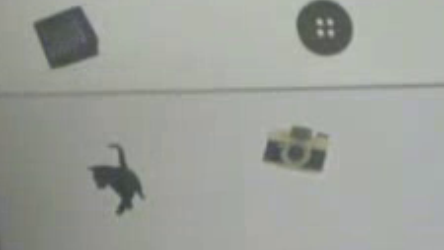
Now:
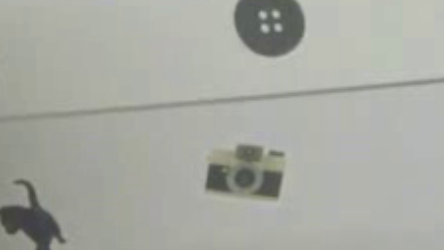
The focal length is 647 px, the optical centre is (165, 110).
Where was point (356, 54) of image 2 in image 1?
[393, 58]
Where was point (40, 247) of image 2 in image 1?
[123, 200]
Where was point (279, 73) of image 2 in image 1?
[330, 70]
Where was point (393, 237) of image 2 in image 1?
[412, 212]
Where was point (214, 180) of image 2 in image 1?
[270, 153]
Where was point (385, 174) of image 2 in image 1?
[409, 159]
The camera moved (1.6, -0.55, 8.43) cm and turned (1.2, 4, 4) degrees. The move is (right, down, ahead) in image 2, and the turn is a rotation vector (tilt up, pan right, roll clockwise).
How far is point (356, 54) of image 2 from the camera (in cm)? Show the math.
Same point in image 1: (393, 58)
Lens distortion: too large to triangulate
Estimated depth ~ 35.7 cm
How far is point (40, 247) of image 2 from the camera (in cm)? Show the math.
Same point in image 1: (123, 200)
Lens distortion: too large to triangulate
Estimated depth ~ 35.6 cm
